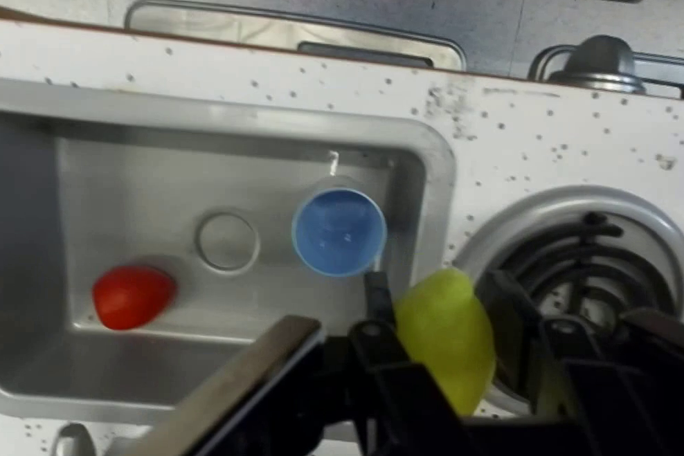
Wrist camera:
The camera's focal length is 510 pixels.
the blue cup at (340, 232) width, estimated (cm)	5.0
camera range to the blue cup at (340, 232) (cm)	26.7
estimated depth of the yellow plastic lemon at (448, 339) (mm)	144
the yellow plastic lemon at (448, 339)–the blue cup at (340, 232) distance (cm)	13.2
